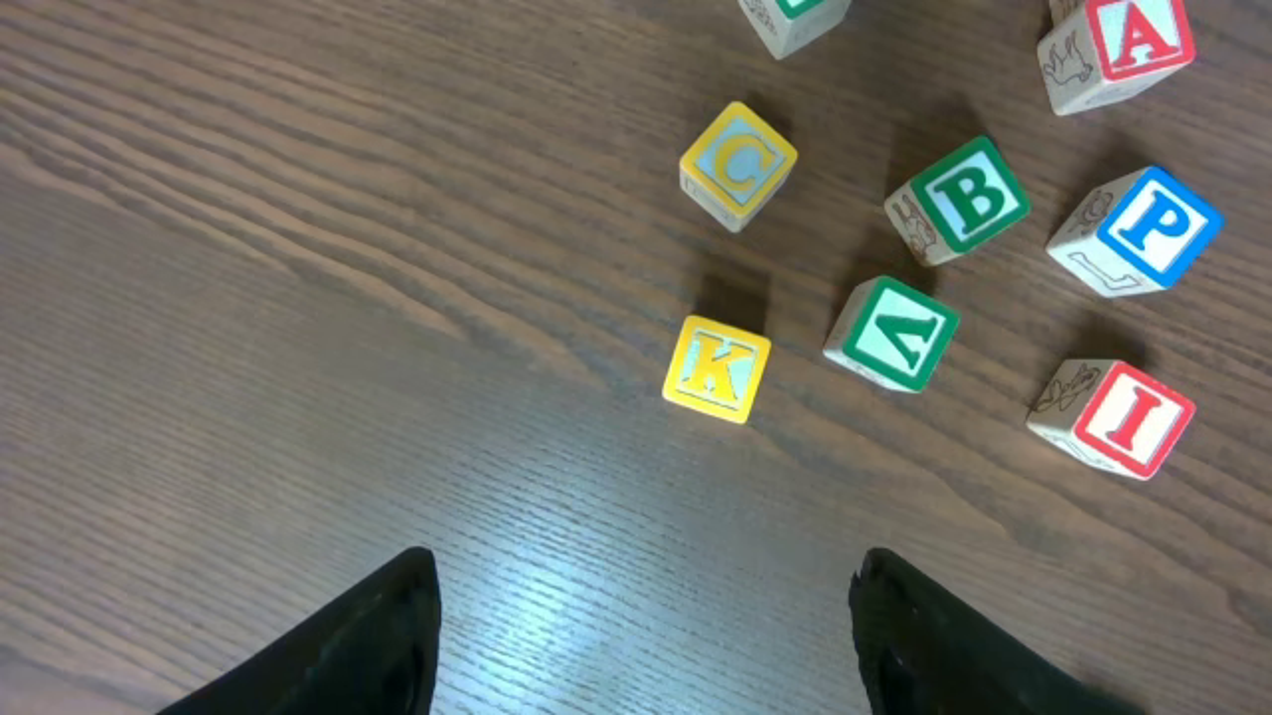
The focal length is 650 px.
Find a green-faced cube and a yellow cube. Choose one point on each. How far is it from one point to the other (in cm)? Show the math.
Green-faced cube: pixel (960, 201), depth ≈ 21.2 cm
Yellow cube: pixel (740, 159), depth ≈ 21.7 cm
Difference in the image plane ≈ 7.4 cm
Depth difference = 21.7 - 21.2 = 0.5 cm
Straight-line distance = √(difference in the image plane² + depth difference²) = √(7.4² + 0.5²) = 7.4 cm
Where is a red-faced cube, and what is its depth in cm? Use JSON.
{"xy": [1110, 416], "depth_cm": 20.9}
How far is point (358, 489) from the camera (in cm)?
25.8
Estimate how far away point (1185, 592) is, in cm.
23.5
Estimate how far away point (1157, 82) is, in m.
0.236
